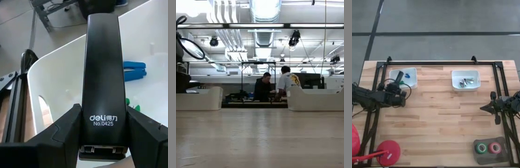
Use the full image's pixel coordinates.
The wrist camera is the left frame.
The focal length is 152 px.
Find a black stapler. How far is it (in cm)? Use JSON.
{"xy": [103, 80], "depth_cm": 10.6}
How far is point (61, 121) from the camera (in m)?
0.080
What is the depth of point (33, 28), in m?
3.013
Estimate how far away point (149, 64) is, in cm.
23.9
